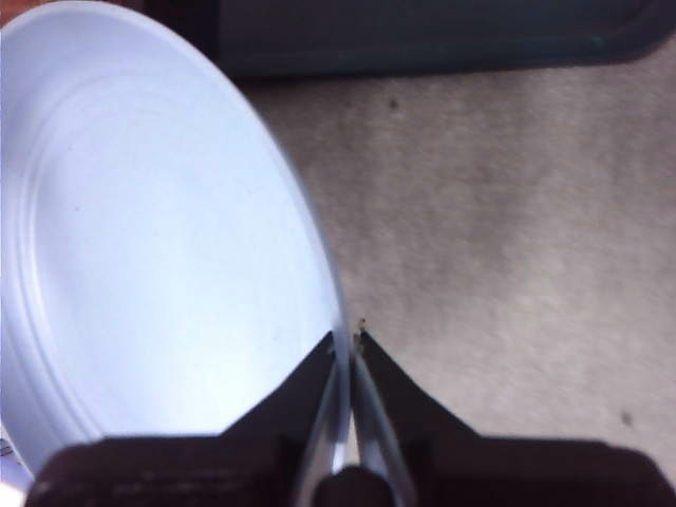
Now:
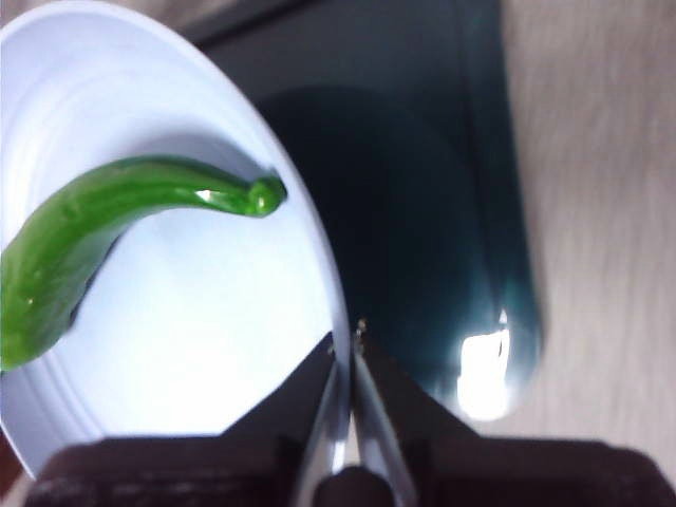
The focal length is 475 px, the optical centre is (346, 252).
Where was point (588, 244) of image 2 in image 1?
out of view
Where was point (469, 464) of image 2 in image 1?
on the gripper
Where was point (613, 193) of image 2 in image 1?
out of view
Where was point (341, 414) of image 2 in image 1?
on the gripper
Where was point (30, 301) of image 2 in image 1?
out of view
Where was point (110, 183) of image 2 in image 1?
out of view
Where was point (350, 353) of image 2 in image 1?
on the gripper
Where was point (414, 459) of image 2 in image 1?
on the gripper
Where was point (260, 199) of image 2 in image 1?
out of view
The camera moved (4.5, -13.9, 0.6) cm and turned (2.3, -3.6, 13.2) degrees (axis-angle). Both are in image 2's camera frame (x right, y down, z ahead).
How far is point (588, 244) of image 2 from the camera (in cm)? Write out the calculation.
In image 1: out of view, so can't triangulate
Estimated depth ~ 15.6 cm
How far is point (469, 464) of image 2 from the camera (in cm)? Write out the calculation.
In image 1: it moves with the camera, so can't triangulate
Estimated depth ~ 5.5 cm
